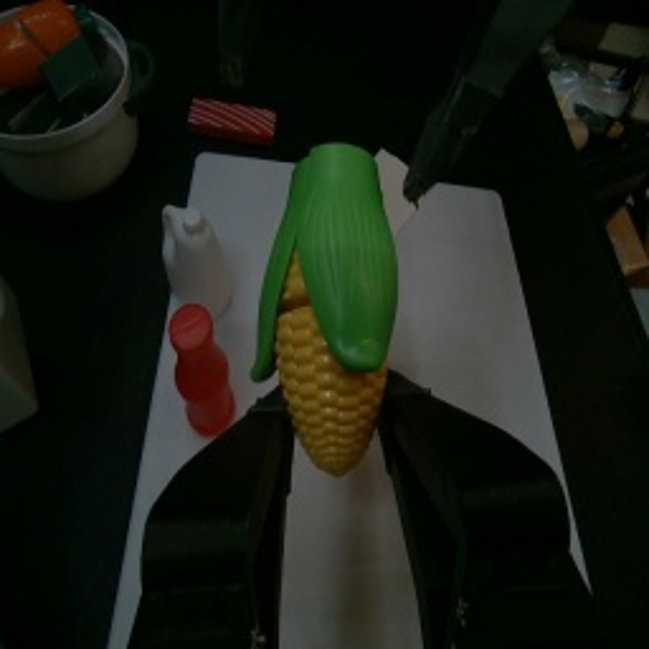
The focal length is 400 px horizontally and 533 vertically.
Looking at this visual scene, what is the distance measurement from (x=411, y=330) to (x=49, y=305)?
0.675ft

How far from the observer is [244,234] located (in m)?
0.250

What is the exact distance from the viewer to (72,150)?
22.0cm

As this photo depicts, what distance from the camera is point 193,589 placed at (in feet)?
0.230

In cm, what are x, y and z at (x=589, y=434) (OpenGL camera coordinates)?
(15.0, -4.6, -22.3)

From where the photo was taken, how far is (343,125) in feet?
0.996

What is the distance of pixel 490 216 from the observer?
0.278 m

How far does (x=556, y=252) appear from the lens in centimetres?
27.3

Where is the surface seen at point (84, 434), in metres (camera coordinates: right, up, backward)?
(-0.119, -0.040, -0.195)

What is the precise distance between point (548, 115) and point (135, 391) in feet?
1.150

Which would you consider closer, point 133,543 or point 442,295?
point 133,543

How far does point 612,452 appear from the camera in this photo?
0.221 metres

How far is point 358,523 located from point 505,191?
0.212 meters

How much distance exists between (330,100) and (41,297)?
22.4 centimetres

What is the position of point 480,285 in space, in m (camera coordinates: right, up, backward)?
(0.099, 0.020, -0.254)

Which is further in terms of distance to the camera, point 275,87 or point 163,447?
point 275,87

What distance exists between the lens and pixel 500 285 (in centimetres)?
25.5

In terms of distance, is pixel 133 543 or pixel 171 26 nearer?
pixel 133 543

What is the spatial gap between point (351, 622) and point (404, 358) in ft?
0.348

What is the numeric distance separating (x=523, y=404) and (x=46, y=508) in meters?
0.246

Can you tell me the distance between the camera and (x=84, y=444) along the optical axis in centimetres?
19.4
